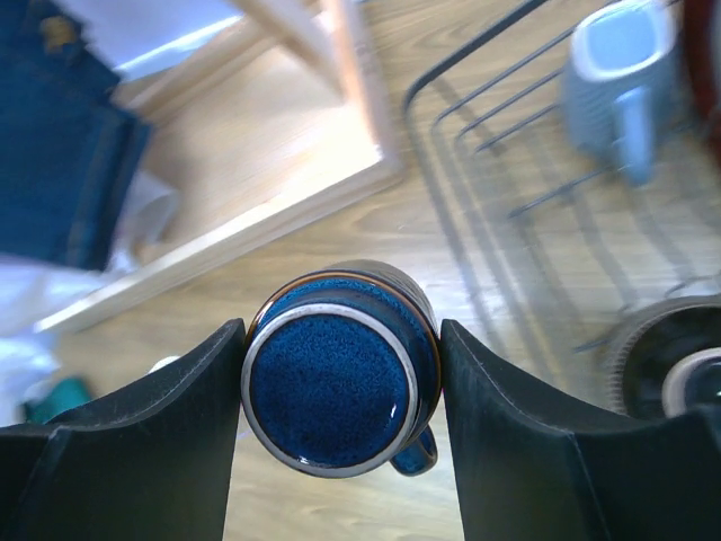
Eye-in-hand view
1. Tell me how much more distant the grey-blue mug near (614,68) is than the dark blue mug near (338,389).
113 mm
